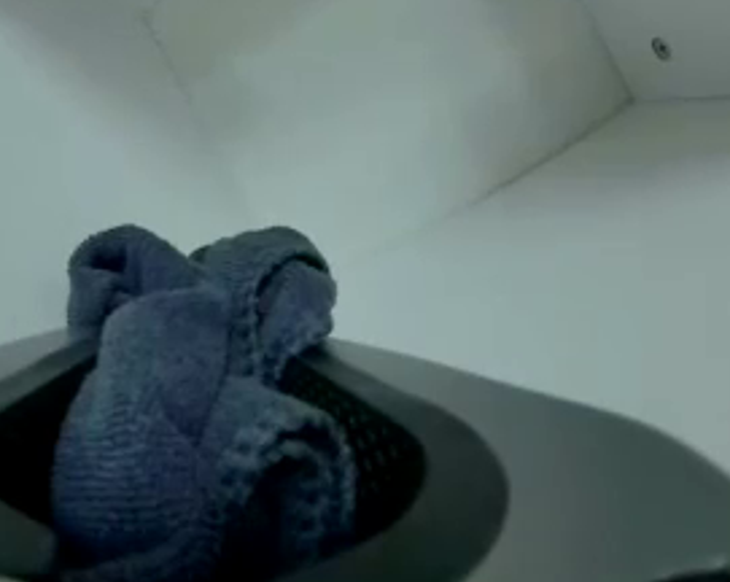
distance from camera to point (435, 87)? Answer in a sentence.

Along the camera's viewing axis, point (435, 87) is 268 millimeters out.

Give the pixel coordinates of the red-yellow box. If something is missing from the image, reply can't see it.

can't see it

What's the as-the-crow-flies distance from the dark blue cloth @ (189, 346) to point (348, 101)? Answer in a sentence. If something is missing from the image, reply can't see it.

Taking depth into account, the dark blue cloth @ (189, 346) and point (348, 101) are 235 millimeters apart.

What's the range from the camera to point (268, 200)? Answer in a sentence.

The z-distance from the camera to point (268, 200) is 297 millimeters.

